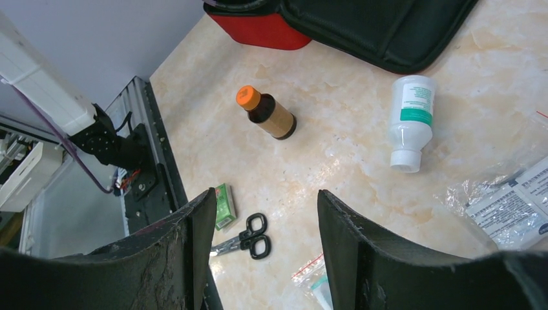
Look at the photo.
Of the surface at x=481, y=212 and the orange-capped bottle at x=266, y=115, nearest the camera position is the surface at x=481, y=212.
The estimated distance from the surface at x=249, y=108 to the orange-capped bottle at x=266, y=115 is 2.6 cm.
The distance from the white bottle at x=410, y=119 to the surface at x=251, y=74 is 31.9 cm.
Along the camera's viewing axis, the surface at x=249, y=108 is 35.6 cm out.
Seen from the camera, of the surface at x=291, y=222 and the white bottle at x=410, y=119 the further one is the surface at x=291, y=222.
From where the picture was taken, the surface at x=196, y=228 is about 10.5 cm away.
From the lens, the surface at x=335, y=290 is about 10.9 cm away.
